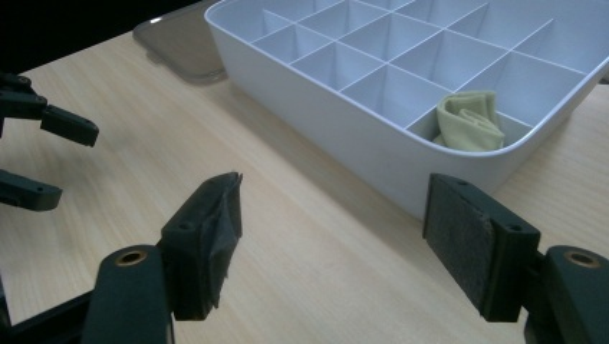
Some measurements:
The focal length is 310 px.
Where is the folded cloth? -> The folded cloth is in a corner compartment of the divided box.
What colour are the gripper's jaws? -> black
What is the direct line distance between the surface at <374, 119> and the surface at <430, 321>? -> Around 12.1 cm, point to point.
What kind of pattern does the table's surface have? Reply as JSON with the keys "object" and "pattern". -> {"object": "table", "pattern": "wood grain"}
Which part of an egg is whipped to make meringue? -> the white
